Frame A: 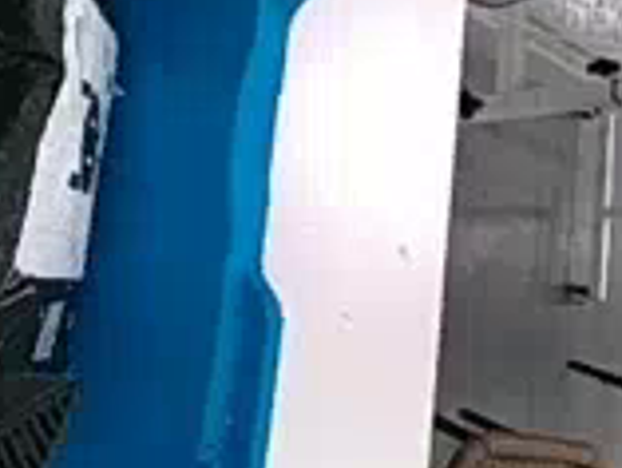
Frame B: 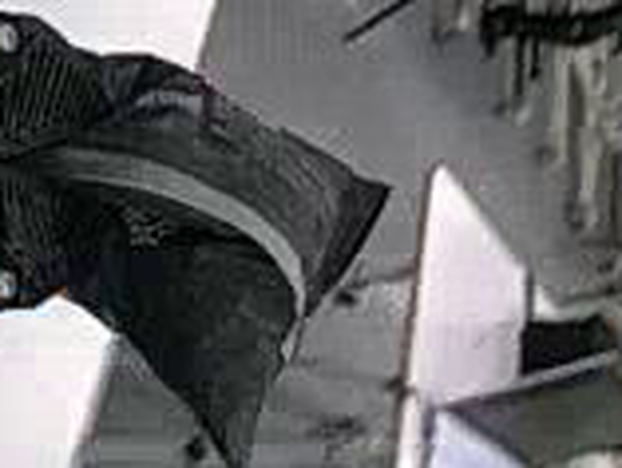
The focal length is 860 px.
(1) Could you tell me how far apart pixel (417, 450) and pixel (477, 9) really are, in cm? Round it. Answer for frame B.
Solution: 267
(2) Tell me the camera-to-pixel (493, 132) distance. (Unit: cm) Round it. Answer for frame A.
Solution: 187
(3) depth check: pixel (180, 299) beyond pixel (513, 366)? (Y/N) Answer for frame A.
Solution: N
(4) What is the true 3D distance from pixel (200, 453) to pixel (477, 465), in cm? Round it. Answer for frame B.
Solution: 39
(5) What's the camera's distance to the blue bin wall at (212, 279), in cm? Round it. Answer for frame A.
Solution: 22
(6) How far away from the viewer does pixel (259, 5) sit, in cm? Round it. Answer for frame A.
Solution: 23
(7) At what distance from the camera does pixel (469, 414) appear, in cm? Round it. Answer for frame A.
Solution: 175
